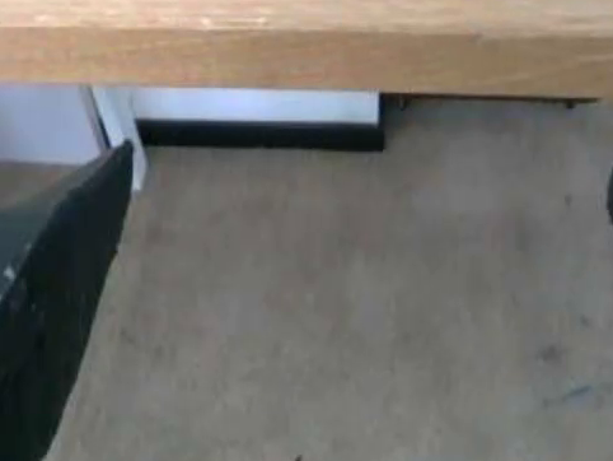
(1) Does the spot at pixel (502, 330) sit beyond the 1.4 metres mark from the camera? Yes or no?
Solution: no
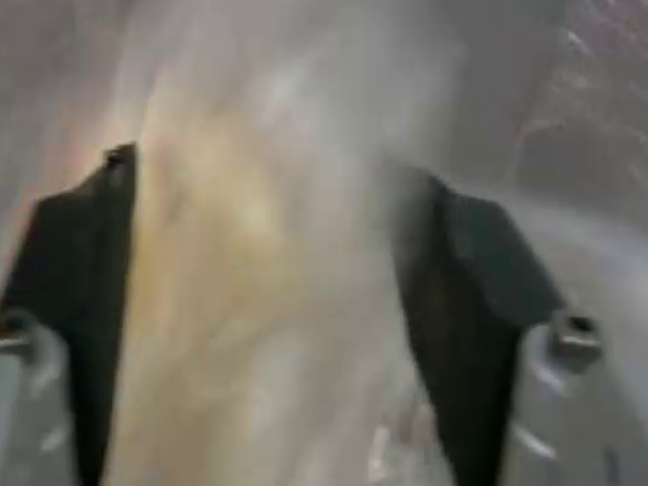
(2) Does the spot at pixel (605, 30) sit beyond the 0.15 metres mark from the camera? Yes or no?
Solution: yes
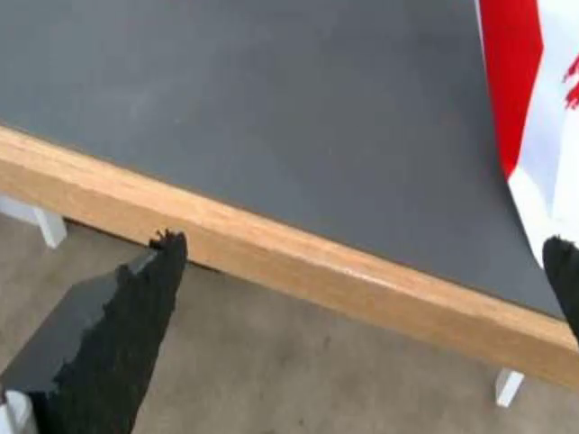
(3) Does the spot at pixel (408, 61) sit beyond the 0.6 metres mark from the camera? Yes or no?
Solution: no
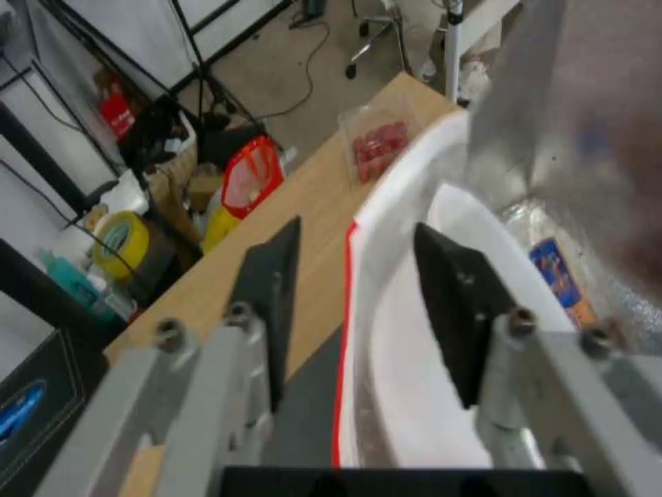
(4) Does the spot at pixel (37, 255) sit beyond the 0.3 metres mark from the camera? Yes or no?
Solution: yes
